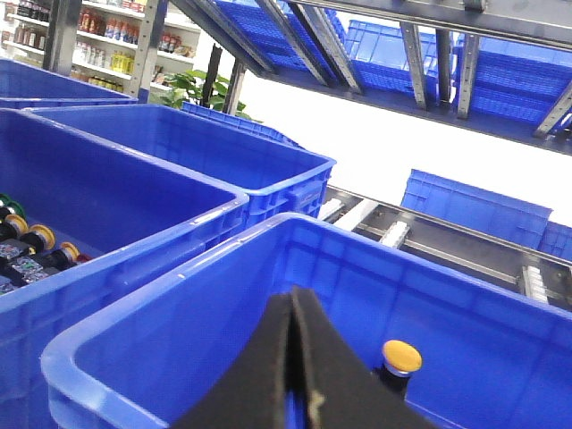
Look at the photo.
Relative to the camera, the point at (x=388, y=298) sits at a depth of 46.2 cm.
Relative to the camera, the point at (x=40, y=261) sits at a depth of 52.9 cm.
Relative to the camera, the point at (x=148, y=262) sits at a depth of 37.3 cm.
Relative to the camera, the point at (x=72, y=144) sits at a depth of 58.7 cm.
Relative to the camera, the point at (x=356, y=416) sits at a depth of 6.3 cm.
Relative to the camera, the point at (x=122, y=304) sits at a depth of 28.6 cm.
